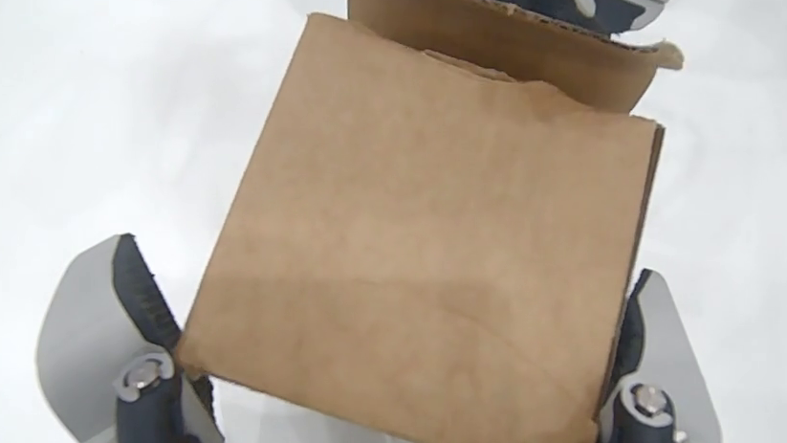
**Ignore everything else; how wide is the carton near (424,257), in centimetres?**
8.4 centimetres.

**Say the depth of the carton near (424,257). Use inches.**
3.6 inches.

